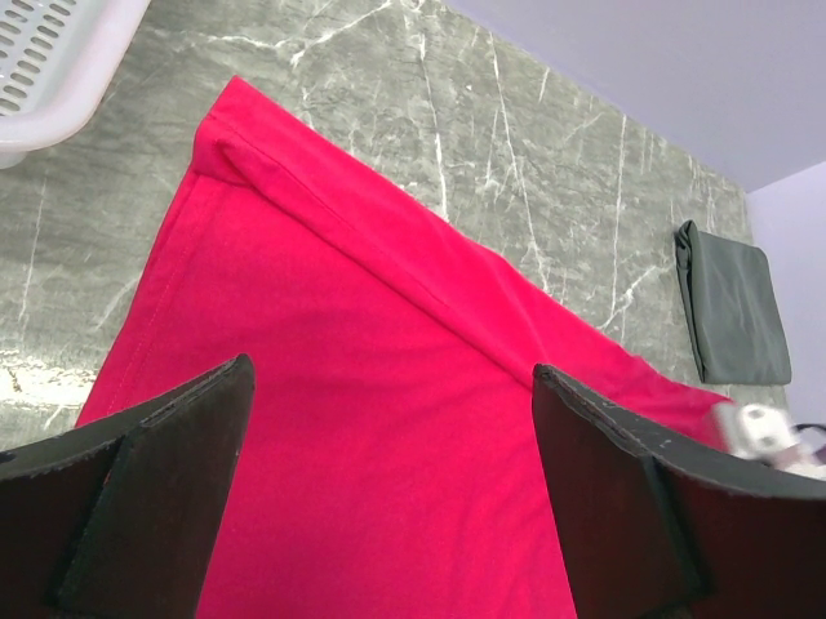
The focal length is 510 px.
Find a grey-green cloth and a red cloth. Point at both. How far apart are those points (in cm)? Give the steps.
Grey-green cloth: pixel (736, 329), depth ≈ 65.9 cm
Red cloth: pixel (389, 497), depth ≈ 35.2 cm
Difference across the image ≈ 45.7 cm
Depth difference = 65.9 - 35.2 = 30.7 cm
Total distance = √(difference across the image² + depth difference²) = √(45.7² + 30.7²) = 55.1 cm
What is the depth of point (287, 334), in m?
0.341
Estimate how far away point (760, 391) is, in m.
0.701
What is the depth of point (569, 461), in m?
0.114
